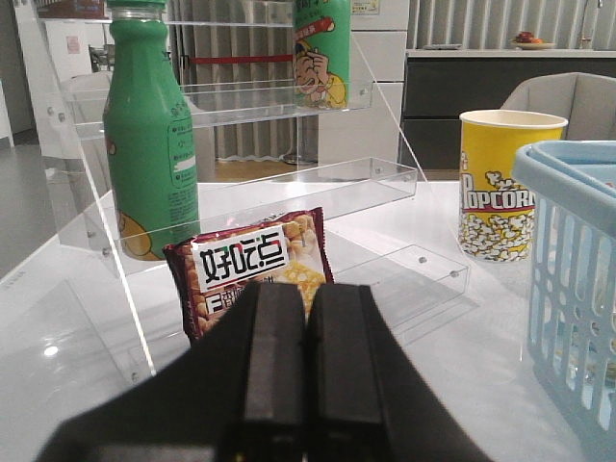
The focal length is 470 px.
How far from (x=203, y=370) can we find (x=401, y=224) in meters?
0.668

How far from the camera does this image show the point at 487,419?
1.154 feet

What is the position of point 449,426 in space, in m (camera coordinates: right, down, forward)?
(0.020, 0.031, 0.068)

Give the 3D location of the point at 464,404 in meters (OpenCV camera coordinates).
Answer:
(0.120, 0.150, 0.366)

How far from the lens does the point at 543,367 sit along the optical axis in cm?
38.2

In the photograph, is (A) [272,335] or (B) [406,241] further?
(B) [406,241]

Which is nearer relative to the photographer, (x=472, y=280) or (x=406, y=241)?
(x=472, y=280)

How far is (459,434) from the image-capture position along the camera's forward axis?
6.6 cm

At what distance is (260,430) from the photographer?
2.72 inches

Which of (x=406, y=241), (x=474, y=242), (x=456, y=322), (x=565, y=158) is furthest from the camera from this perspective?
(x=406, y=241)

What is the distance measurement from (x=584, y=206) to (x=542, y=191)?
0.145 ft

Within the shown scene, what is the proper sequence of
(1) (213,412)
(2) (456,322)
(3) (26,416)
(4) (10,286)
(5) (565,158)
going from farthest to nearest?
(4) (10,286)
(2) (456,322)
(5) (565,158)
(3) (26,416)
(1) (213,412)

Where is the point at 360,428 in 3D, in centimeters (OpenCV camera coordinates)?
(0.7, 3.1, 6.7)

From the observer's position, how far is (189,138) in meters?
0.364

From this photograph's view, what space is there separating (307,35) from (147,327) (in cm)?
34.5

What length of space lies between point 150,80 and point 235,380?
31.2 cm

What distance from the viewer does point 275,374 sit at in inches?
3.08

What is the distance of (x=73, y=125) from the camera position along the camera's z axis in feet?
1.211

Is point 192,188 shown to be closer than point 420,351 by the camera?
Yes

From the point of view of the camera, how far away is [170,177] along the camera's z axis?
35.8cm

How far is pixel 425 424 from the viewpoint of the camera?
2.66 inches

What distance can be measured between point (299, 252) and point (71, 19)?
30.1cm

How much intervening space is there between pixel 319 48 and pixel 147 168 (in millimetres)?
251
